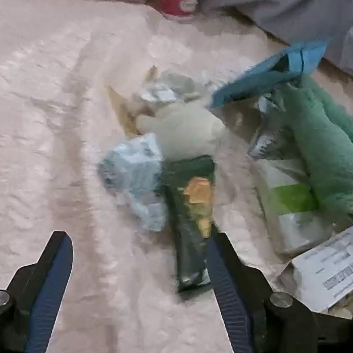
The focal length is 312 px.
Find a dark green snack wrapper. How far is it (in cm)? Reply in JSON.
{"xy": [193, 219], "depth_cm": 18.6}
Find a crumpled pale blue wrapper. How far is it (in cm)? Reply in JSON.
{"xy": [135, 174], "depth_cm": 20.0}
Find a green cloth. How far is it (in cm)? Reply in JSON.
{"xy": [330, 144], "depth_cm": 19.7}
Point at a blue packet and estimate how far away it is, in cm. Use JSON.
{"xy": [269, 73], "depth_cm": 22.2}
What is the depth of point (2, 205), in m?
0.207
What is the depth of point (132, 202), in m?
0.201
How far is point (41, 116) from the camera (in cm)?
26.2
